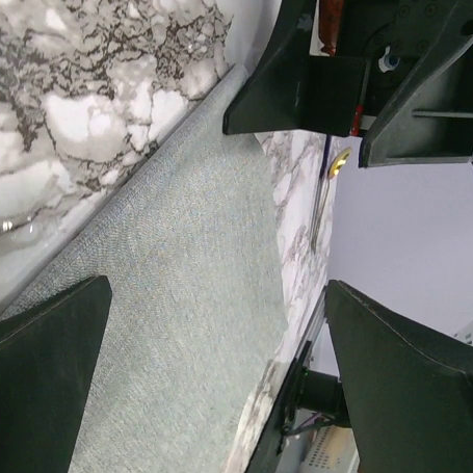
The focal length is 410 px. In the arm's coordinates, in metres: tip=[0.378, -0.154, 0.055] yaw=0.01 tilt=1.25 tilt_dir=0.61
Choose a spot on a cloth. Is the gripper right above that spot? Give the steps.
Cloth: pixel (182, 242)
Going straight down, the gripper lands at: (121, 273)
Gap right in the picture ≈ 0.052 m
Gap up in the picture ≈ -0.003 m
Picture right, in the arm's axes = (cos(yaw), sin(yaw)) = (cos(0.01), sin(0.01)) = (1.000, 0.010)
Picture up, in the arm's axes = (-sin(yaw), cos(yaw)) = (-0.010, 1.000)
Move = gap right · picture right + gap up · picture up = 0.052 · (1.000, 0.010) + (-0.003) · (-0.010, 1.000) = (0.052, -0.002) m
Goal = tip + move = (0.378, -0.154) + (0.052, -0.002) = (0.430, -0.156) m
Length of the move = √(0.052² + (-0.002)²) = 0.052 m
Lined up (within 0.02 m)? 0.052 ≥ 0.02, so no
